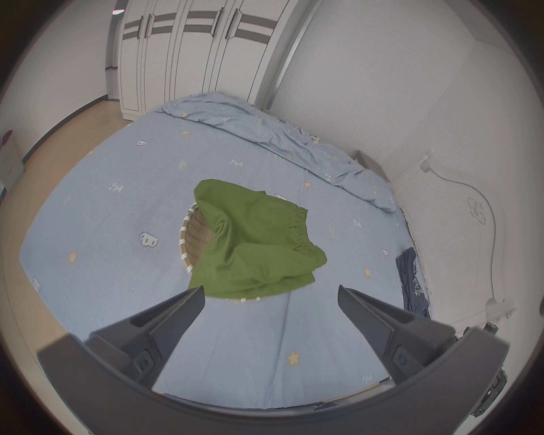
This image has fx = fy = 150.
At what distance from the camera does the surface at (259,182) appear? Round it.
54 centimeters
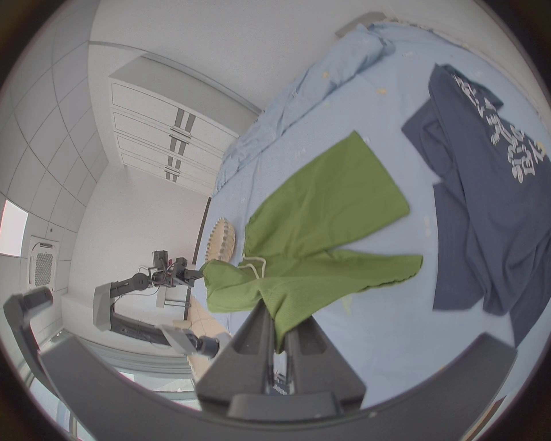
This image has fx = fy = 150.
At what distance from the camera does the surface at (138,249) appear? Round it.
233 centimeters
